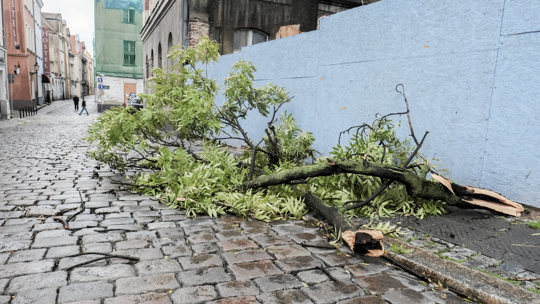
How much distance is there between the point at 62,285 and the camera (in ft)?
9.18

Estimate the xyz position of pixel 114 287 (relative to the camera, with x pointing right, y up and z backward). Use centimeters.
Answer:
(-114, -99, -279)

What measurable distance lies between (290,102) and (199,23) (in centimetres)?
780

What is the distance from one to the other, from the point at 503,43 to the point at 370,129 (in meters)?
2.01

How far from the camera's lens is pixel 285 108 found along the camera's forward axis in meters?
8.24

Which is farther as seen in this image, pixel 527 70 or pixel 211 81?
pixel 211 81

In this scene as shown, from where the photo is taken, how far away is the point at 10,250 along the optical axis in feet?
11.1

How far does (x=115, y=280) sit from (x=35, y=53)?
41.7 metres

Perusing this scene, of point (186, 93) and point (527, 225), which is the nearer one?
point (527, 225)

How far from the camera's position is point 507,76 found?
14.2ft

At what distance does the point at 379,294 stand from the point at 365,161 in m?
1.76

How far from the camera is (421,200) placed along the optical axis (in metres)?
4.61

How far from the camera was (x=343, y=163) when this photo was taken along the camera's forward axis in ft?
14.3

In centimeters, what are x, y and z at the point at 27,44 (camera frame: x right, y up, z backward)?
(-2082, 924, -3266)

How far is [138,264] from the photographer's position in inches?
127

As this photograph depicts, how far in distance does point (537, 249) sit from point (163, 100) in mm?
5258

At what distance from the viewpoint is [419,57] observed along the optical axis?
17.3ft

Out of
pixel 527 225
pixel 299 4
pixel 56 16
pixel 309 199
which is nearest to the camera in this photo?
pixel 527 225

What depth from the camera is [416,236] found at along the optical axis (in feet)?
12.6

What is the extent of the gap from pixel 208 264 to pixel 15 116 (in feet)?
81.1

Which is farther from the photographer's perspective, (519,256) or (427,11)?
(427,11)

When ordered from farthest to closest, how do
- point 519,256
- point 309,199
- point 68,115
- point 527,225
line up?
point 68,115
point 309,199
point 527,225
point 519,256

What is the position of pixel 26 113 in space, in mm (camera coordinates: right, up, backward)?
(-15509, 2449, -24234)
